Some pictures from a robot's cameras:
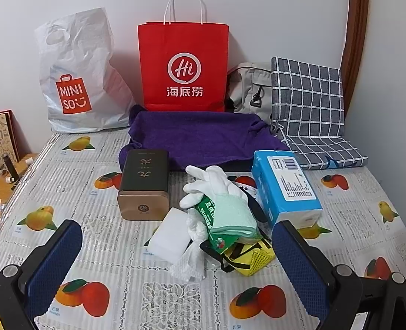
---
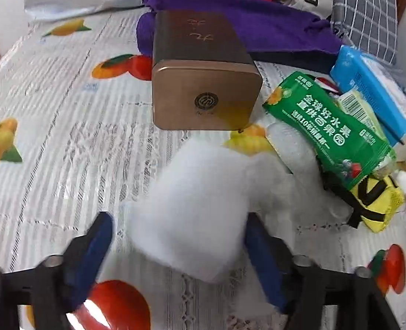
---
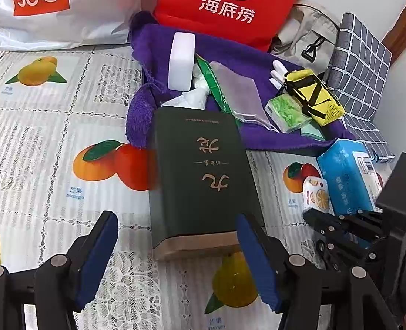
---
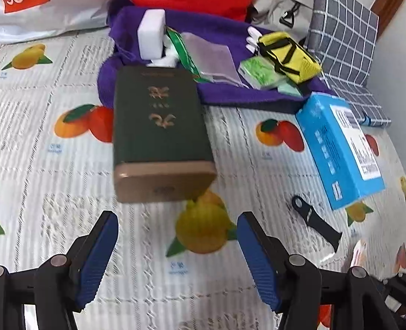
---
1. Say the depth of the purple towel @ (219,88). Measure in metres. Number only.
0.259
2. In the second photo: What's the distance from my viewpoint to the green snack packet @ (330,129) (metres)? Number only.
0.167
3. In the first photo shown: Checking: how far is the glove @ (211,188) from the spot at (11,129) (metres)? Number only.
0.822
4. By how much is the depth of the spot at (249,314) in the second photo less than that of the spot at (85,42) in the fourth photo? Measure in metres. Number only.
0.166
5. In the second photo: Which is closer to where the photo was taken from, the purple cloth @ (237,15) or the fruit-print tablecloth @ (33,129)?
fruit-print tablecloth
